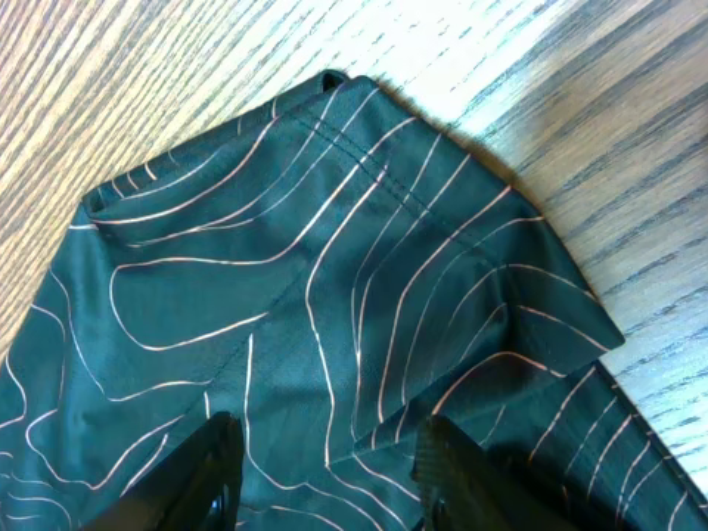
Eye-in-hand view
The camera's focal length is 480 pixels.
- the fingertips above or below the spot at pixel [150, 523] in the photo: above
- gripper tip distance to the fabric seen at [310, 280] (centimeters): 6.4
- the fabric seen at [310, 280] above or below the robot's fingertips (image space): above
